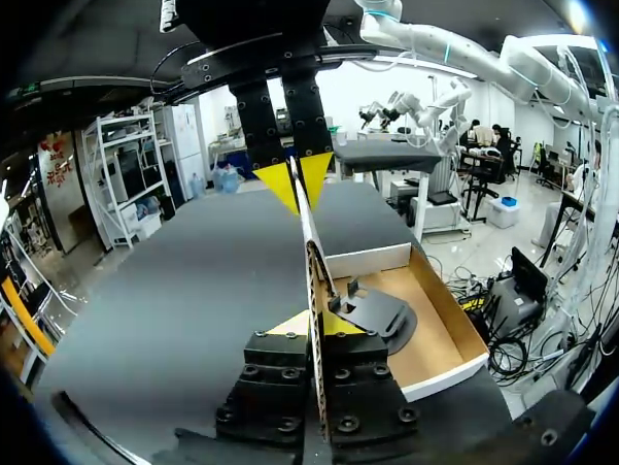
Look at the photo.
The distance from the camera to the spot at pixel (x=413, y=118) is 48.2 in.
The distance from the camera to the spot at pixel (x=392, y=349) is 6.7 in.
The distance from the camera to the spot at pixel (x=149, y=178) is 109.0 in.
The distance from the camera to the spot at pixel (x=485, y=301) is 32.5 in.
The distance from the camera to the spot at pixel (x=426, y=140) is 68.3 in.
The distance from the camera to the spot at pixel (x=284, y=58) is 4.1 in.
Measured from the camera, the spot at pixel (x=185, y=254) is 16.2 in away.
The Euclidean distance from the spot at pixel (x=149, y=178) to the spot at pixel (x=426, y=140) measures 152.0 in.
